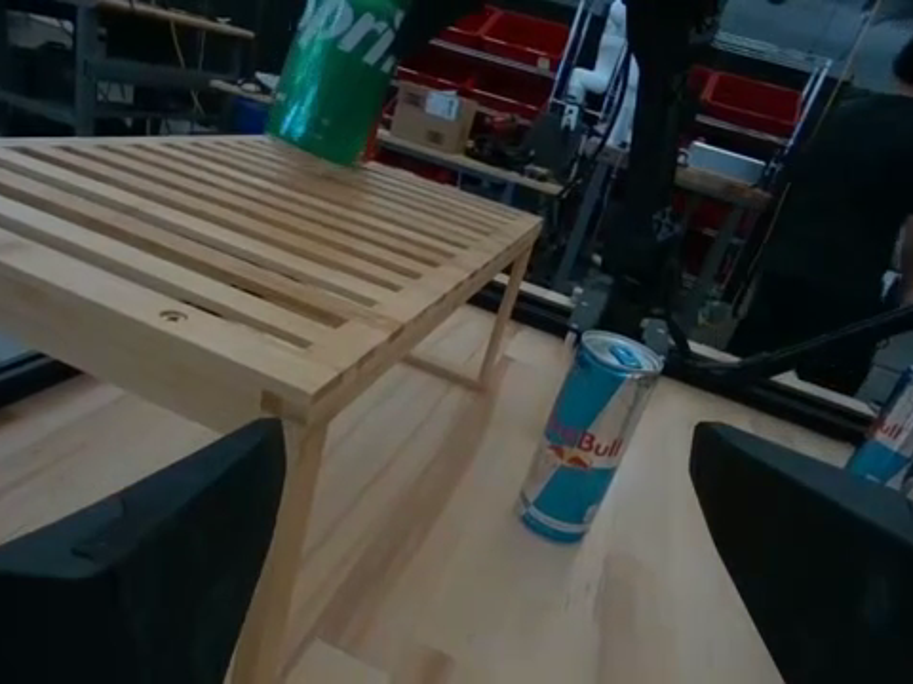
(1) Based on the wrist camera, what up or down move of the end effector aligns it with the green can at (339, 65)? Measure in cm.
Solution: 9.3 cm up.
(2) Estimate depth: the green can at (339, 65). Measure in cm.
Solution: Approximately 40.7 cm.
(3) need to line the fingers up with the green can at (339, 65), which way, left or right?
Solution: Left.
